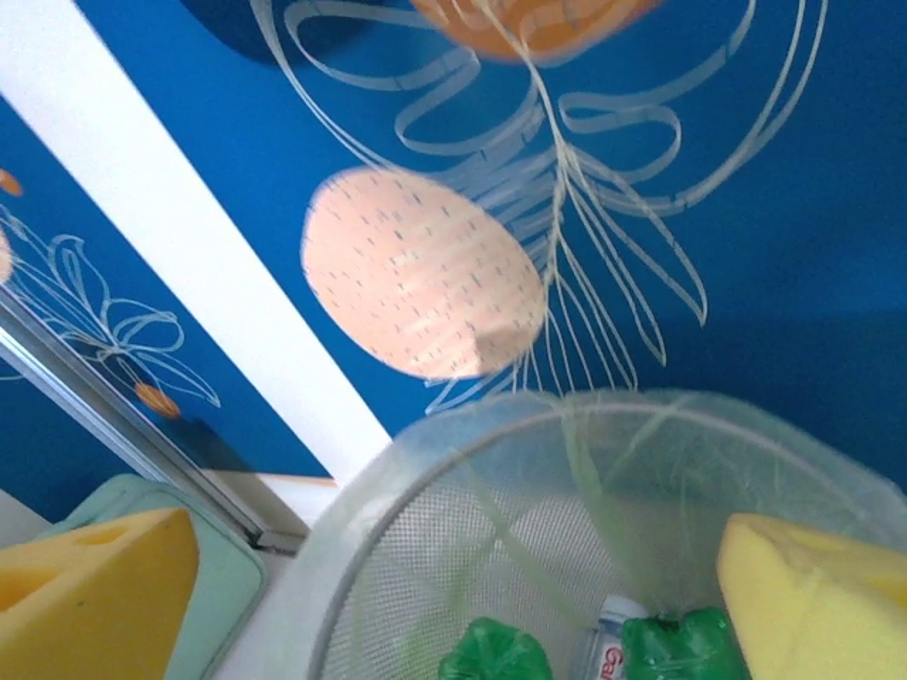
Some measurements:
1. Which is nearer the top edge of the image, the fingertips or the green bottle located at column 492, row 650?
the fingertips
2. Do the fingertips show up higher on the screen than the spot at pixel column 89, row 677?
yes
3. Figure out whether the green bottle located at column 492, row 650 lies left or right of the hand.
right
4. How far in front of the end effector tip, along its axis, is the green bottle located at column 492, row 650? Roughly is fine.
0.12 meters
